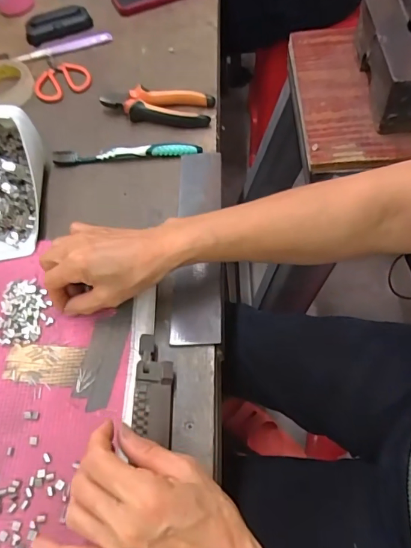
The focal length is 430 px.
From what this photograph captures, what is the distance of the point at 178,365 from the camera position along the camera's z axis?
0.40 meters

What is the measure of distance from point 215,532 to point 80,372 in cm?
18.8

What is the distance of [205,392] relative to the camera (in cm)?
39.0

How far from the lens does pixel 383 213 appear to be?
37.6 cm

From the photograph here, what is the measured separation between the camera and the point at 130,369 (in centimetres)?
39.4

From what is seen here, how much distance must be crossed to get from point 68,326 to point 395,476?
0.36m

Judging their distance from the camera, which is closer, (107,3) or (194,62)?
(194,62)

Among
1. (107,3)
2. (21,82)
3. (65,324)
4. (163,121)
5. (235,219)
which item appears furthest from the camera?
(107,3)

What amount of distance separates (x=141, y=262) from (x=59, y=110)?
0.37m

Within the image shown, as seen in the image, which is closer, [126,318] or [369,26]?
[126,318]

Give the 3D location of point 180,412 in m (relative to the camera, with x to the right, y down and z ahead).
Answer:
(-0.022, 0.122, 0.380)

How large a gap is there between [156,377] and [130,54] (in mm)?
522

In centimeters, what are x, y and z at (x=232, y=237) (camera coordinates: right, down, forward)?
(2.3, -3.2, 37.7)

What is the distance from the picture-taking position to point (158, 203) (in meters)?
0.50

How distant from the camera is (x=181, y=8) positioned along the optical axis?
72.4 centimetres

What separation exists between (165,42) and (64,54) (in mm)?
163

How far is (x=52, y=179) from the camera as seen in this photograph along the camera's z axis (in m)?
0.54

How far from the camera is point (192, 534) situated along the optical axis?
0.27 m

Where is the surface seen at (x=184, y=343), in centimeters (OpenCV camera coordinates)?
(-2.0, 6.6, 40.8)

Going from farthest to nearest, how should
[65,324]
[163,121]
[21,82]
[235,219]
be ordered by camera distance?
[21,82], [163,121], [65,324], [235,219]

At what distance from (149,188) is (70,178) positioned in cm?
10.8

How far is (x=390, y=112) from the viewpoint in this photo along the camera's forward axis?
1.781ft

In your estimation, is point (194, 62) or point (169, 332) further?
point (194, 62)
